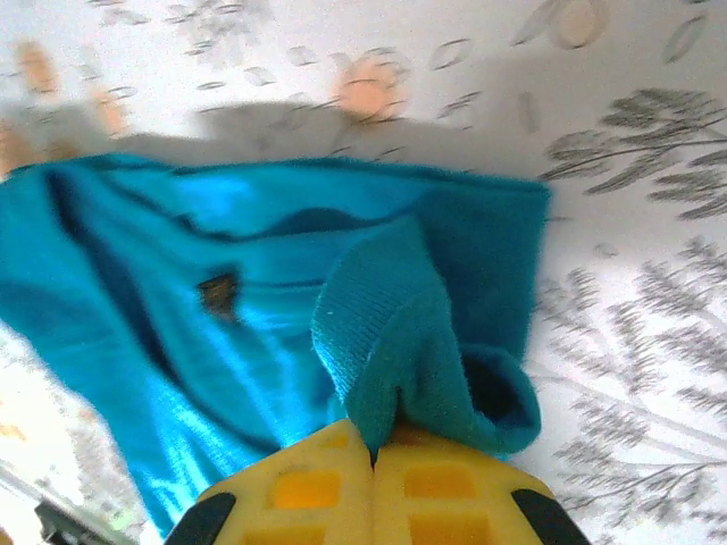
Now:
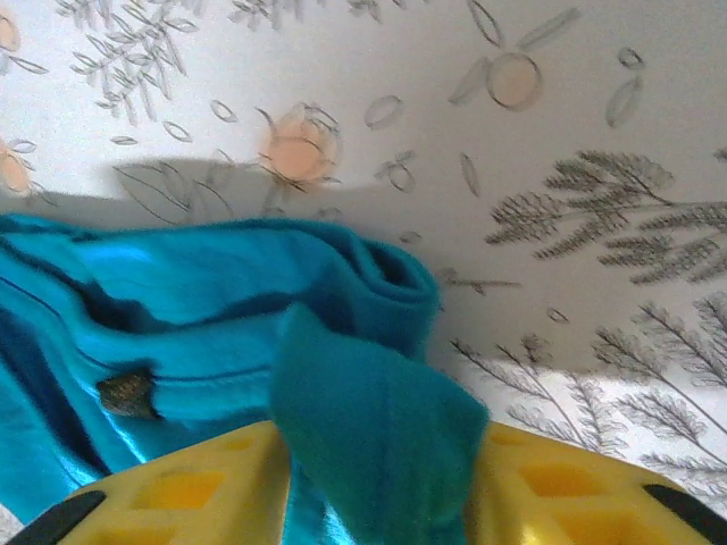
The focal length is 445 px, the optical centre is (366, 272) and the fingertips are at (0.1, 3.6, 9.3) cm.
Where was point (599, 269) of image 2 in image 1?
[650, 204]
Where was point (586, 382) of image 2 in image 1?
[631, 315]
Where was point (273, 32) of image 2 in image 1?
out of view
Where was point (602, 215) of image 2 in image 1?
[657, 151]
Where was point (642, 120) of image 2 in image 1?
[701, 58]
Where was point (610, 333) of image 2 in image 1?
[657, 267]
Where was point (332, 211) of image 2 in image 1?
[397, 148]
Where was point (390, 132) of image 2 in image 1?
[457, 73]
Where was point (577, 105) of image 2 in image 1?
[639, 42]
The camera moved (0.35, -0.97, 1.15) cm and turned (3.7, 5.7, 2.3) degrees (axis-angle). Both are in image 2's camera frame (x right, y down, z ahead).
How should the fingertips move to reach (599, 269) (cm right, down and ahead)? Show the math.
Match in image 1: (650, 204)
Lens distortion: small
Without the rotation = (650, 204) rotated by (-3.7, -5.7, -2.3) degrees = (587, 226)
Disparity in y = 226 - 269 = -43 px
Pixels from centre = 226 - 272 = -46 px
Depth = (focal length × move down - pixels from centre × move ahead) / disparity = (445 × (-0.97) - (-46) × 1.15) / (-43) = (-431.65 - (-52.9)) / (-43) = -378.75 / (-43) = 8.8 cm
Right of the camera = (x - centre x) × depth / focal length = (599 - 366) × 8.8 / 445 = 4.6 cm
Down from the camera = (y - centre y) × depth / focal length = (269 - 272) × 8.8 / 445 = -0.1 cm
From the fingertips = (right, down, depth) - fingertips = (4.6, -0.1, 8.8) - (0.1, 3.6, 9.3) = (4.5, -3.7, -0.5) cm
Is that point where the fingertips would close? no
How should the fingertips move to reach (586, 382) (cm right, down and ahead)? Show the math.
Match in image 1: (631, 315)
Lens distortion: small
Without the rotation = (631, 315) rotated by (-3.7, -5.7, -2.3) degrees = (578, 332)
Disparity in y = 332 - 382 = -50 px
Pixels from centre = 332 - 272 = 60 px
Depth = (focal length × move down - pixels from centre × move ahead) / disparity = (445 × (-0.97) - 60 × 1.15) / (-50) = (-431.65 - 69) / (-50) = -500.65 / (-50) = 10.0 cm
Right of the camera = (x - centre x) × depth / focal length = (586 - 366) × 10.0 / 445 = 4.9 cm
Down from the camera = (y - centre y) × depth / focal length = (382 - 272) × 10.0 / 445 = 2.5 cm
From the fingertips = (right, down, depth) - fingertips = (4.9, 2.5, 10.0) - (0.1, 3.6, 9.3) = (4.8, -1.1, 0.7) cm
Is that point where the fingertips would close? maybe
